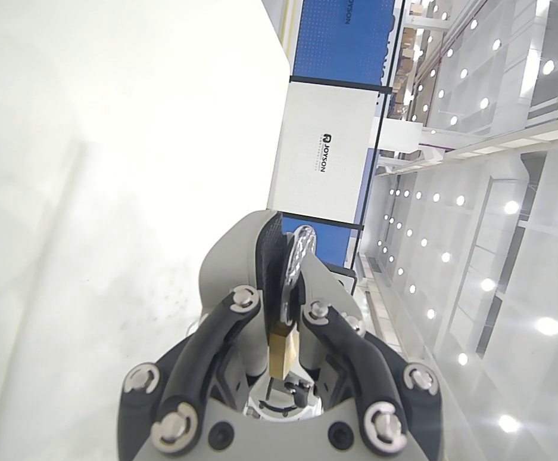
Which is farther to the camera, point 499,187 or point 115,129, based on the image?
point 499,187

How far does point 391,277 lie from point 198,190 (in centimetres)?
724.2

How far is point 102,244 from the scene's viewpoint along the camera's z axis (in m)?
0.208

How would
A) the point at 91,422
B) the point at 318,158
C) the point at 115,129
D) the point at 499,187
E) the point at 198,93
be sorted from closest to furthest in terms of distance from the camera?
the point at 115,129 < the point at 91,422 < the point at 198,93 < the point at 318,158 < the point at 499,187

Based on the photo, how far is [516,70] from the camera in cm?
371.0

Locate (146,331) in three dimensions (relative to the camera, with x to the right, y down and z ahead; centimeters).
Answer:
(-13.9, 10.6, 29.4)

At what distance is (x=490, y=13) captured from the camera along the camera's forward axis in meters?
4.415

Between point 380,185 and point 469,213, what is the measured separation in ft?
7.530

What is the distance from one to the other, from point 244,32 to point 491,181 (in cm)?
535.4

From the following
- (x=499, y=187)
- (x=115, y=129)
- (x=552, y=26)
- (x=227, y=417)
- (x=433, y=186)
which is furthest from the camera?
(x=433, y=186)

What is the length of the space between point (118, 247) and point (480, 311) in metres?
5.260

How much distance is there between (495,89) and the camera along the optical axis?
426.6cm

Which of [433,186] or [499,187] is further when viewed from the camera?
[433,186]

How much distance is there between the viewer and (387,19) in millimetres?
2402

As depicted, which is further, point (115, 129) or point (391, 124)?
point (391, 124)

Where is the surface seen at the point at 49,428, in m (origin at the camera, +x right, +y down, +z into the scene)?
(-0.164, 0.141, 0.190)

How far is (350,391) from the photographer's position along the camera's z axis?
0.071m

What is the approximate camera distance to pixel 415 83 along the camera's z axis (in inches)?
245.00

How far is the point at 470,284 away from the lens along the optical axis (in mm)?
4488

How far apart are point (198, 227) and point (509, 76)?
17.425 feet

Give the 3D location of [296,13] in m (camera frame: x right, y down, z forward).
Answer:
(0.161, -1.968, 2.573)

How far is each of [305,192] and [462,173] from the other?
387.2 centimetres

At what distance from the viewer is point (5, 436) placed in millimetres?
157
